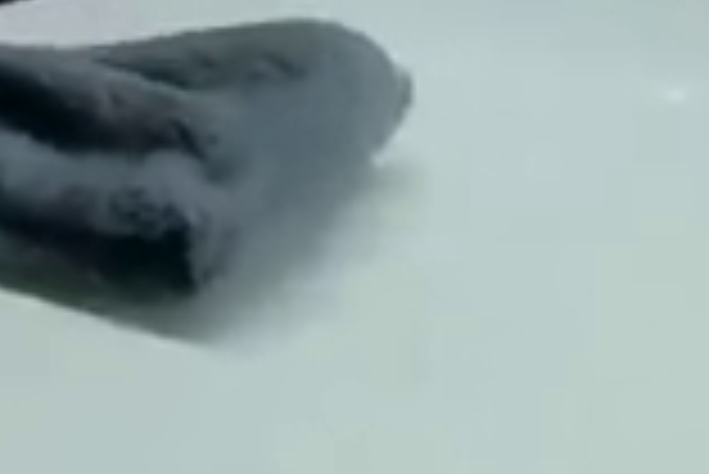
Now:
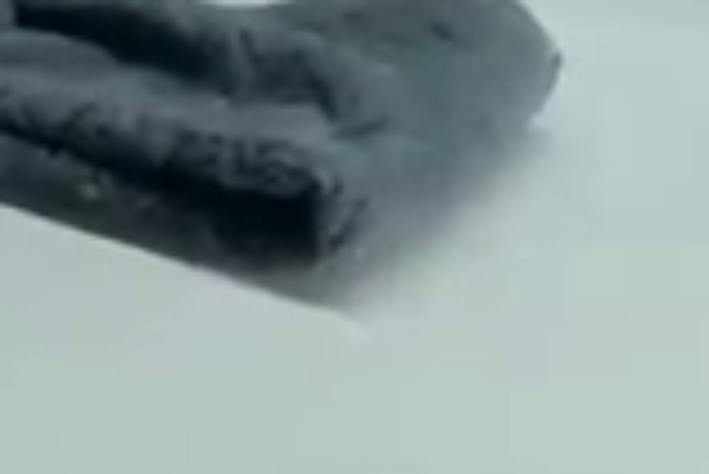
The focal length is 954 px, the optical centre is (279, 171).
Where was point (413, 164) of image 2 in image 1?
[274, 201]
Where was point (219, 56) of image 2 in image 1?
[87, 106]
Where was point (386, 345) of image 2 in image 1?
[256, 372]
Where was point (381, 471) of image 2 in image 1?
out of view
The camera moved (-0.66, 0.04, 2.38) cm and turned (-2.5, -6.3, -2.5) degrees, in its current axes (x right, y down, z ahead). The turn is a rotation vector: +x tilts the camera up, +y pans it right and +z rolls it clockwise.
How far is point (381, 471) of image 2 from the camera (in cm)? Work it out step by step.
Same point in image 1: out of view, so can't triangulate
Depth by eye ≈ 18.7 cm
